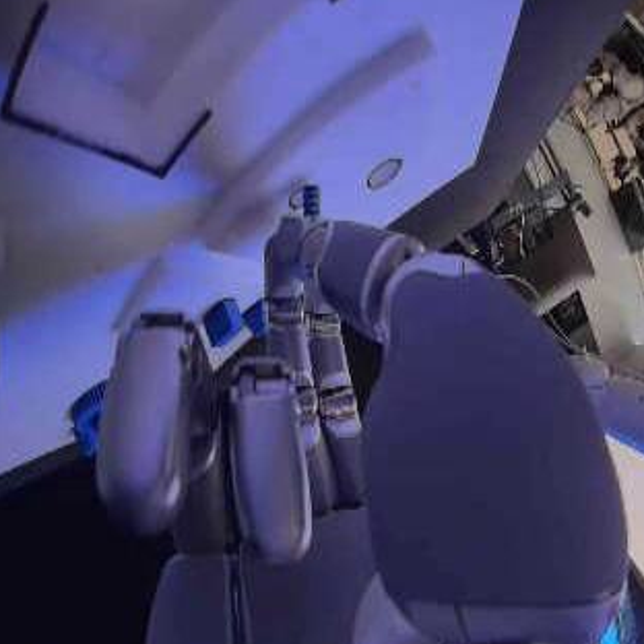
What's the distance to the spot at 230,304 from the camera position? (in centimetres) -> Close to 16.9 cm.
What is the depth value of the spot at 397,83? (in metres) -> Maybe 0.088 m.
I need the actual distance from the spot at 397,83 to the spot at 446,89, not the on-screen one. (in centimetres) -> About 3.9 cm, straight-line.
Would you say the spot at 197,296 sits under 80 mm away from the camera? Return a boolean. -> false
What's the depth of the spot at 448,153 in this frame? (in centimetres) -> I'd estimate 17.0 cm.
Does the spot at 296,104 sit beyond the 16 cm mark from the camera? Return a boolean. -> false
